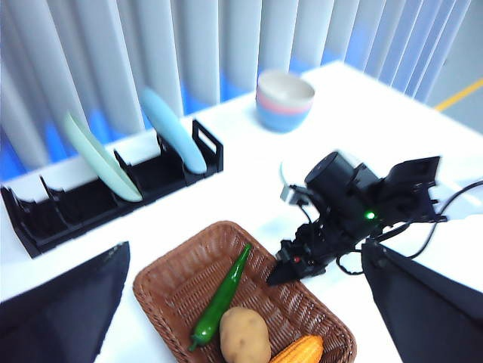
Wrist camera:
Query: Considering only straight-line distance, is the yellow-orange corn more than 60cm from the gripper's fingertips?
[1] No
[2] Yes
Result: [1]
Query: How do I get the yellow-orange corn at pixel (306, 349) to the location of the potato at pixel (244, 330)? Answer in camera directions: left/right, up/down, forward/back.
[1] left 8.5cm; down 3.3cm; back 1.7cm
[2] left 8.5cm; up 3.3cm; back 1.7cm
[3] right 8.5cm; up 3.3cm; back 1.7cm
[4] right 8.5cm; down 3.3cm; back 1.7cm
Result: [2]
